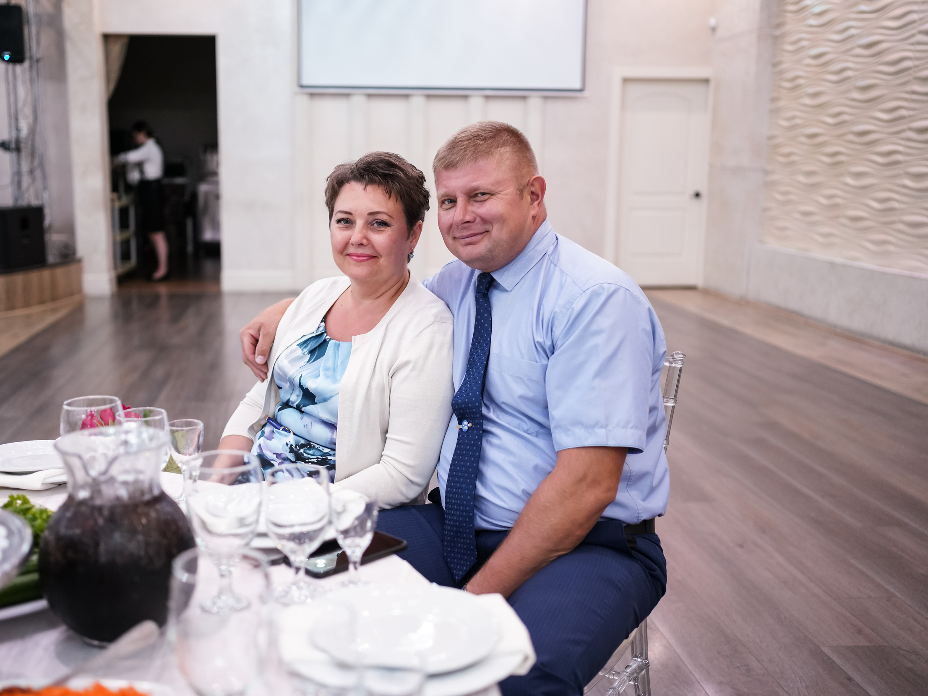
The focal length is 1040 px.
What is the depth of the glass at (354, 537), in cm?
127.3
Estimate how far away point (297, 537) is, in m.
1.212
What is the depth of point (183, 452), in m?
1.571
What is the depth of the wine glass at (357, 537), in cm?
127.3
